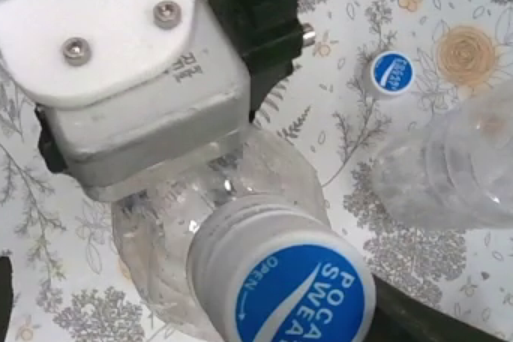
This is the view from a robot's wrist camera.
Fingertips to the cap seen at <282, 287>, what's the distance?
5.0 centimetres.
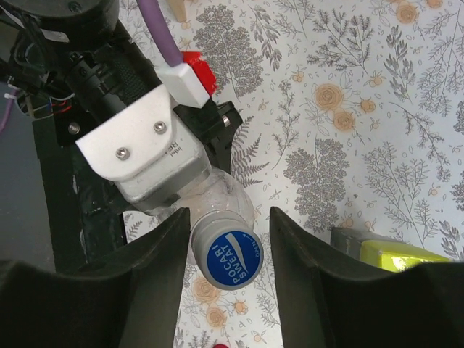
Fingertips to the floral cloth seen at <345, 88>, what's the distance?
33.5 centimetres.
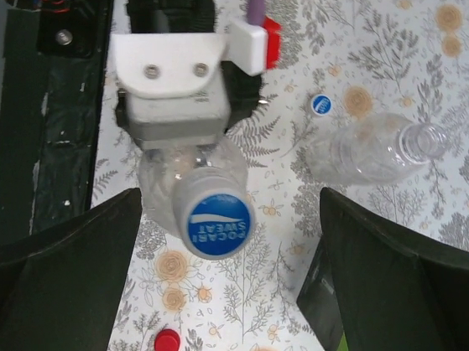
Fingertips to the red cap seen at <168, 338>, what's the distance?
33.7 centimetres.
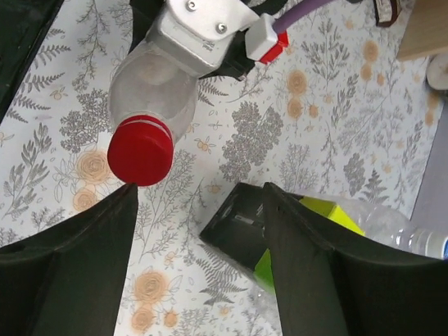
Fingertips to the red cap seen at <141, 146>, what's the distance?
3.4 centimetres.
